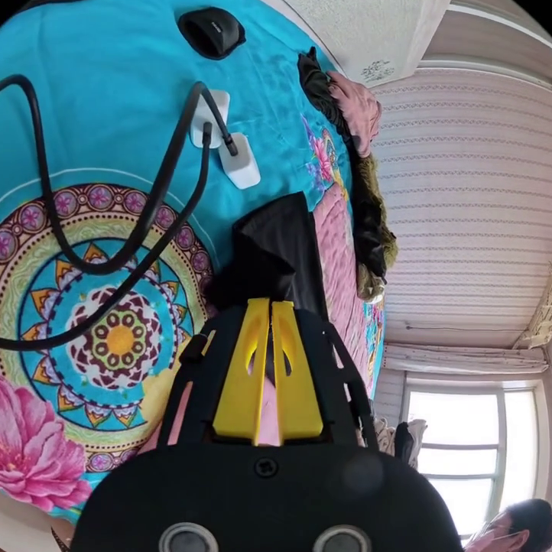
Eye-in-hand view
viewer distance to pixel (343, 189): 78.6 centimetres
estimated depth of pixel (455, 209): 154.3 centimetres
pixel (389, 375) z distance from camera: 246.5 centimetres
